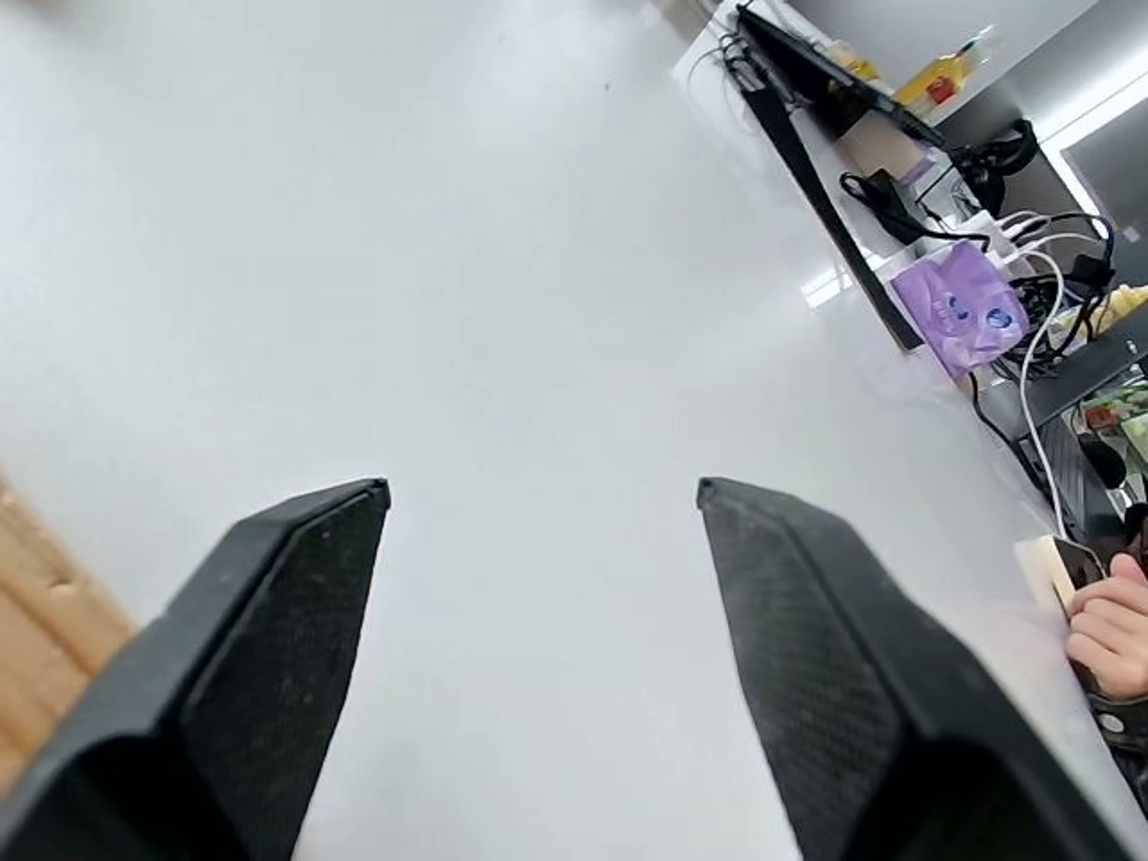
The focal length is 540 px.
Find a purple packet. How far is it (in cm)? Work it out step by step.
Location: (958, 300)
Edge pixels: (931, 258), (997, 356)
Size in the image = √((997 - 931)² + (356 - 258)²) = 118 px
Physical size ≈ 11.7 cm
Distance = focal length · physical size / size in the image = 540 · 11.7 / 118 = 53.5 cm
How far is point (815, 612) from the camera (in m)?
0.06
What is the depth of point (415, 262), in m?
0.19
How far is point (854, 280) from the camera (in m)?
0.51
